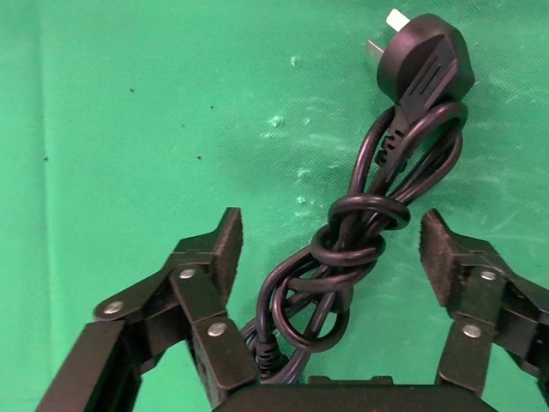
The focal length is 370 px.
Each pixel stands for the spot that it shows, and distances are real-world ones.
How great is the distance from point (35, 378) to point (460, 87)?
0.345 metres

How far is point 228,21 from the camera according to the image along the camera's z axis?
19.5 cm

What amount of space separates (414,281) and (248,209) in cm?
10.2

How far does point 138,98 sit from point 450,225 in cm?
18.6

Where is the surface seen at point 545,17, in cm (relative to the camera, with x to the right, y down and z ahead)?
(12.1, -8.5, 15.6)

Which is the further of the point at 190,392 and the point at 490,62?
the point at 190,392

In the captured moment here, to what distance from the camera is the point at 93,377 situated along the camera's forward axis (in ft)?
0.269

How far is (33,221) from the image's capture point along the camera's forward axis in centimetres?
26.0

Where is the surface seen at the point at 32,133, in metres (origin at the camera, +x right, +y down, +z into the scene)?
(-0.148, -0.045, 0.243)

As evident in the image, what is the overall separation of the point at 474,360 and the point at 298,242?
0.139 m

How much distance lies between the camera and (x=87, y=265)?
0.256 meters

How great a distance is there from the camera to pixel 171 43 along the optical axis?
20.6cm

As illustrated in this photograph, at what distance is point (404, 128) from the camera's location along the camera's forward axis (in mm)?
157

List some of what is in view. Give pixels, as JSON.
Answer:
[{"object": "power cord", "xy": [358, 233]}]

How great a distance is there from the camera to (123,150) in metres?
0.229

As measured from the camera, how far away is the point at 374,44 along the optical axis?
16.7 centimetres

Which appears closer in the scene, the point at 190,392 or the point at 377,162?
the point at 377,162
